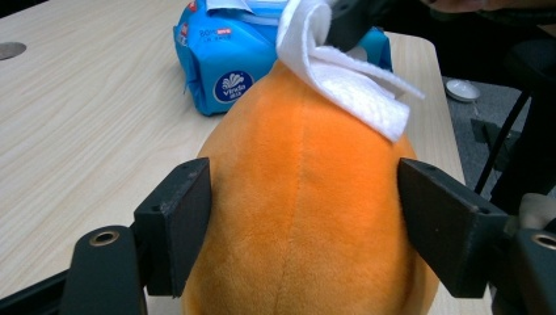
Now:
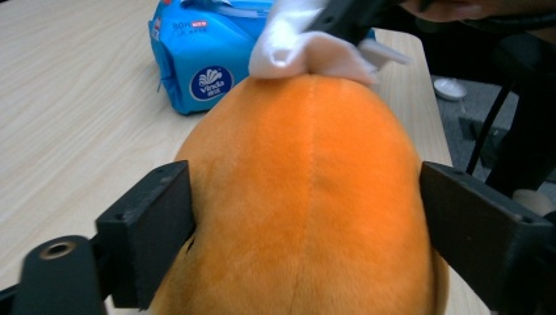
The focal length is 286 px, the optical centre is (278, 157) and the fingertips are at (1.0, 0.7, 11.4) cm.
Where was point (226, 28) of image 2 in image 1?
[249, 35]
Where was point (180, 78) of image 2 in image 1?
[205, 81]
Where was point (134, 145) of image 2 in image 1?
[161, 143]
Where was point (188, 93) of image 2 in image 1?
[211, 96]
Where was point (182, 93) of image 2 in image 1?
[206, 96]
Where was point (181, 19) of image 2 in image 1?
[207, 26]
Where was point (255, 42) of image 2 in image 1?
[275, 49]
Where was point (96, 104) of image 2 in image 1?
[125, 104]
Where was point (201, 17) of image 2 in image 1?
[225, 25]
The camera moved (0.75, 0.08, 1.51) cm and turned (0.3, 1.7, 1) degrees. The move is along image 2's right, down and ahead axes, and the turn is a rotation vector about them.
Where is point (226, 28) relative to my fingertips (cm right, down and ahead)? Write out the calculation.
Match in image 1: (249, 35)
Lens distortion: small, but the shift is too small to rely on once the turn is undone
Estimated depth ≈ 22.7 cm
Right of the camera ≈ -4.1 cm
Down from the camera ≈ -10.4 cm
From the fingertips = (right, down, depth) - fingertips = (-4.1, -10.4, 22.7) - (1.0, 0.7, 11.4) = (-5.1, -11.1, 11.3) cm
Is that point where the fingertips would close? no
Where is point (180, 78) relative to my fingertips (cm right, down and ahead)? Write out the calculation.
Match in image 1: (205, 81)
Lens distortion: small
Corrected for the turn = (205, 81) rotated by (-0.3, -1.7, -1) degrees = (195, 83)
Disparity in x = 195 - 180 = 15 px
Pixels from centre = 195 - 278 = -83 px
Depth = (focal length · move right - pixels from centre · move ahead) / disparity = (286 · 0.75 - (-83) · 1.51) / 15 = (214.5 - (-125.33)) / 15 = 339.83 / 15 = 22.7 cm
Right of the camera = (x - centre x) · depth / focal length = (180 - 278) · 22.7 / 286 = -7.8 cm
Down from the camera = (y - centre y) · depth / focal length = (78 - 157) · 22.7 / 286 = -6.3 cm
From the fingertips = (right, down, depth) - fingertips = (-7.8, -6.3, 22.7) - (1.0, 0.7, 11.4) = (-8.8, -7.0, 11.3) cm
Is that point where the fingertips would close? no
